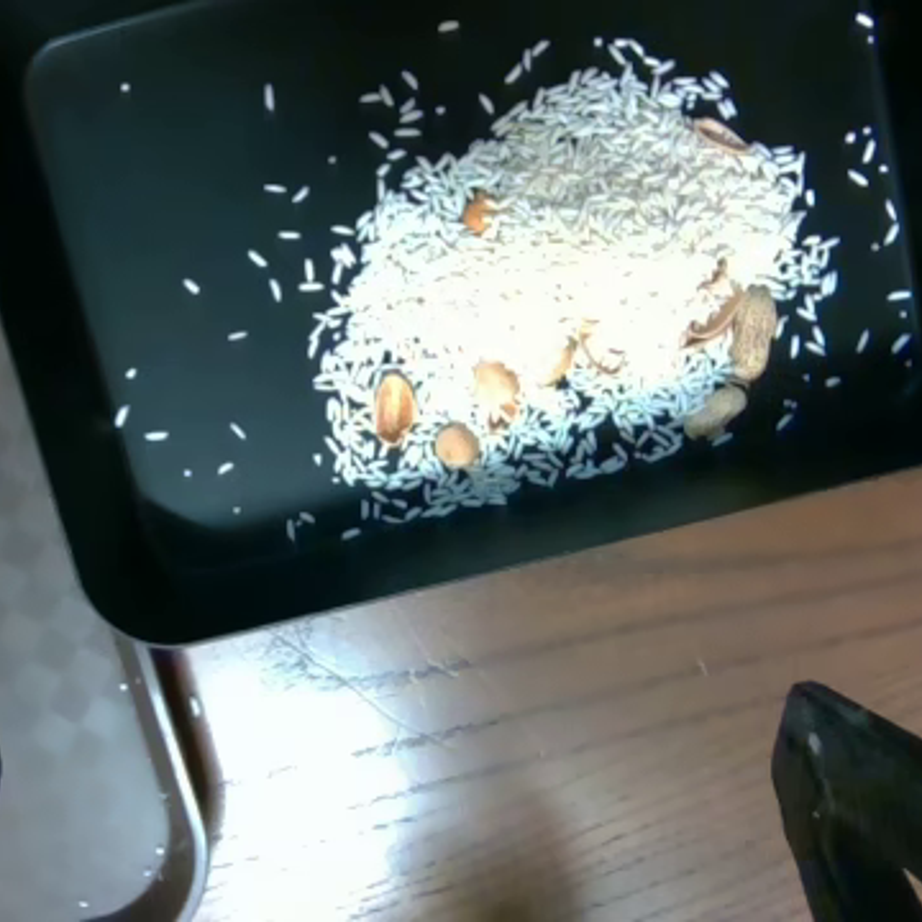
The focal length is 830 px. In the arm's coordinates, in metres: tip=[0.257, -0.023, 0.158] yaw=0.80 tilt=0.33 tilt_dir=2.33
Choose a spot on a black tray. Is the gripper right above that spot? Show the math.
Black tray: at (70, 385)
Where the gripper would land: (363, 518)
Offset right in the picture ≈ -0.086 m
Offset up in the picture ≈ 0.042 m
Picture right, in the arm's axes = (cos(yaw), sin(yaw)) = (cos(0.80), sin(0.80)) = (0.697, 0.717)
Picture up, in the arm's axes = (-sin(yaw), cos(yaw)) = (-0.717, 0.697)
Move = offset right × picture right + offset up × picture up = -0.086 × (0.697, 0.717) + 0.042 × (-0.717, 0.697) = (-0.090, -0.032) m
Target = tip + move = (0.257, -0.023) + (-0.090, -0.032) = (0.167, -0.055) m
Distance to move = √((-0.090)² + (-0.032)²) = 0.096 m
Lined up (within 0.02 m)? 0.096 ≥ 0.02, so no
